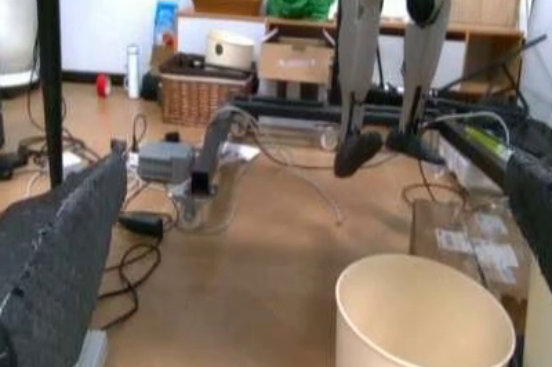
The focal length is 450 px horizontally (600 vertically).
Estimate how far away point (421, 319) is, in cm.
68.0
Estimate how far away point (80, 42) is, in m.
2.679
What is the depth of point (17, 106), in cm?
225.2
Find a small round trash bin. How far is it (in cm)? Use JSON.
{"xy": [425, 349], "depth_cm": 67.5}
